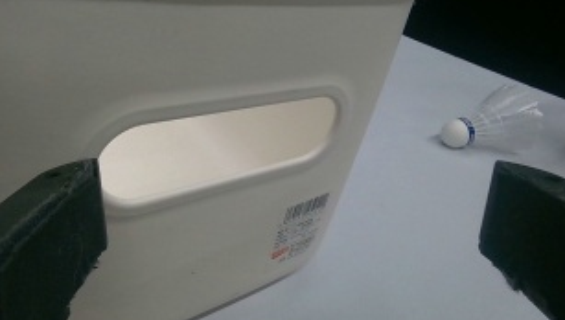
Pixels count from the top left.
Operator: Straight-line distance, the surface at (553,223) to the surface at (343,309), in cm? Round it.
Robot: 15 centimetres.
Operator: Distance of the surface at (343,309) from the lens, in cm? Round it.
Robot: 21 centimetres.
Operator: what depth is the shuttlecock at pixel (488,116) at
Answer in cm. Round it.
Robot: 39 centimetres.
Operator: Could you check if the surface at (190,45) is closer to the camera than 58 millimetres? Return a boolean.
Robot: False
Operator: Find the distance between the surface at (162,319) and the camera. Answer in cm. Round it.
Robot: 17 centimetres.
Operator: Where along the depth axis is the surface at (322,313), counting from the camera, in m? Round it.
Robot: 0.21 metres.
